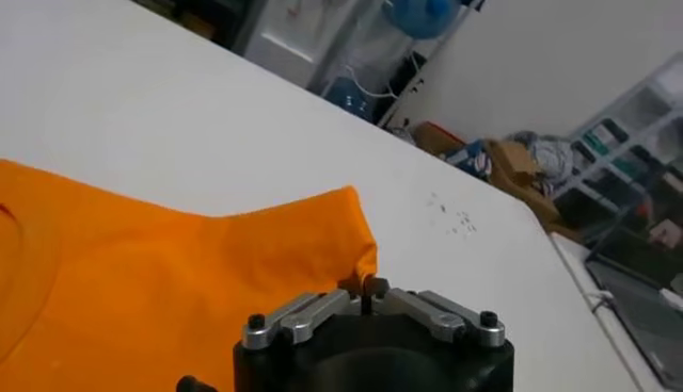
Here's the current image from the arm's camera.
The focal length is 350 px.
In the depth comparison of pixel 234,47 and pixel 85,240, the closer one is pixel 85,240.
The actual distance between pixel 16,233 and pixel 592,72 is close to 2524 mm.
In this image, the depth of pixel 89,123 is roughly 306 mm.
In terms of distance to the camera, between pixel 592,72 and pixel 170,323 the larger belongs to pixel 592,72.
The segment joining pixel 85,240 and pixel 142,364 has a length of 94 mm.
